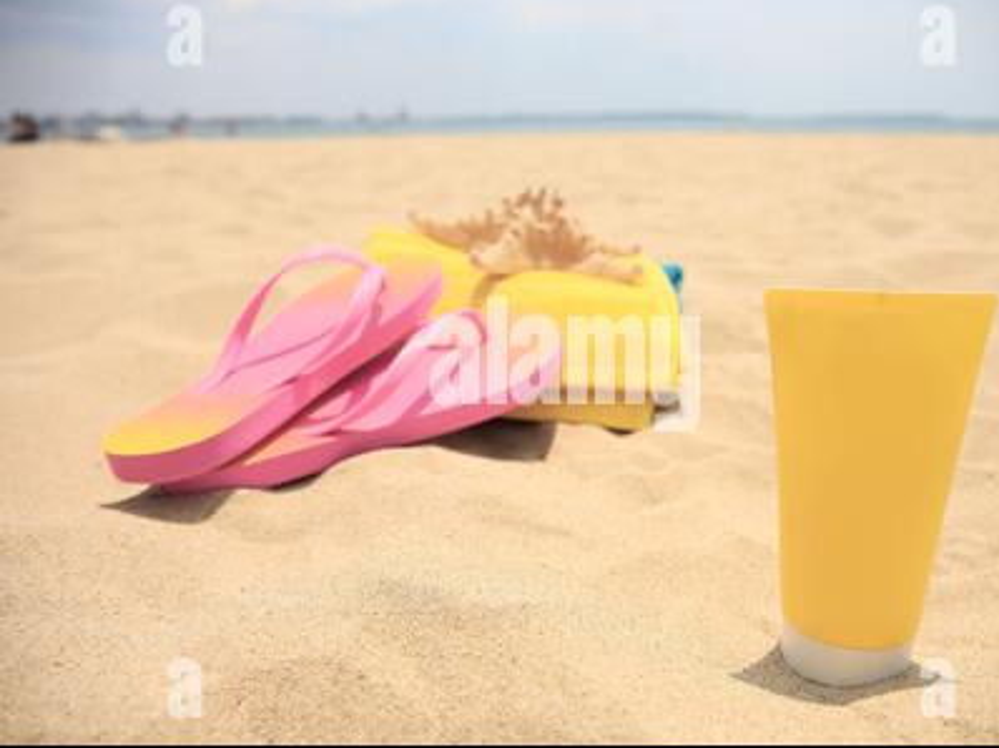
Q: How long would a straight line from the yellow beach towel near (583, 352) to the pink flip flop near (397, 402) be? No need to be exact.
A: Approx. 13 centimeters
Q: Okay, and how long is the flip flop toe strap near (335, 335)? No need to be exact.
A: Approx. 13 centimeters
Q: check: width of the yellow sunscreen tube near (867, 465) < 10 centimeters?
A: Yes
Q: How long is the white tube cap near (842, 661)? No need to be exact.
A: Approx. 5 centimeters
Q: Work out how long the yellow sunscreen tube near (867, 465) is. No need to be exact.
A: Approx. 15 centimeters
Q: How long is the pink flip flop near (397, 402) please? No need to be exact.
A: Approx. 24 centimeters
